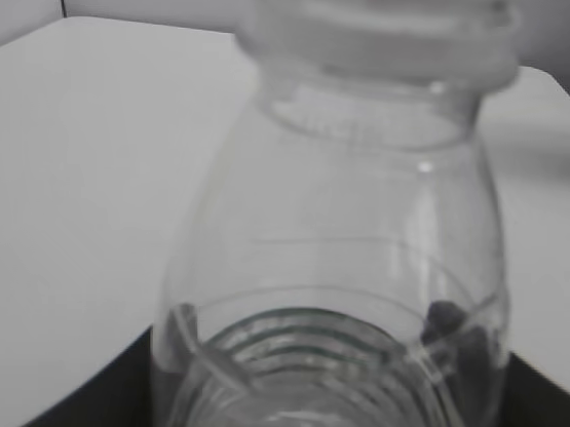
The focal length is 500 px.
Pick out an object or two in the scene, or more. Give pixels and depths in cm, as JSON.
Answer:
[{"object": "bottle", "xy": [332, 259], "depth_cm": 26.7}]

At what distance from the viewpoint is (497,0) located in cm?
56.2

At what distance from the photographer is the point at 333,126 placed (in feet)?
1.328

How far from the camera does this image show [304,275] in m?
0.254

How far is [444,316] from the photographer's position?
10.7 cm

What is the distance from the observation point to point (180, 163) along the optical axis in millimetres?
352

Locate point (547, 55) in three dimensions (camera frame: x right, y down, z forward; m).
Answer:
(0.312, -0.187, 0.587)

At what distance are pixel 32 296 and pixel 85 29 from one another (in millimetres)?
438

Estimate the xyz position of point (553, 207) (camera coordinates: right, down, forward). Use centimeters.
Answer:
(18.0, -0.4, 33.6)

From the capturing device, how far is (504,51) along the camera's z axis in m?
0.586

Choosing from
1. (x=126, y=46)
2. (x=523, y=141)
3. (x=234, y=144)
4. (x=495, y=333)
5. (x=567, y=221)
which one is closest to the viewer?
(x=495, y=333)

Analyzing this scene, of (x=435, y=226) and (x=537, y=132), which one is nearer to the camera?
(x=435, y=226)

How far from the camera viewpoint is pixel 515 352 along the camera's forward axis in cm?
23.3

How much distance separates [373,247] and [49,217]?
184mm

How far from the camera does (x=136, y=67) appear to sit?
0.498 metres

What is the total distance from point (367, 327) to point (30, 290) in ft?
0.520

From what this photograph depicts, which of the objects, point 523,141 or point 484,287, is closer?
point 484,287

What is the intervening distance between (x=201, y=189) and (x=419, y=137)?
0.619 feet
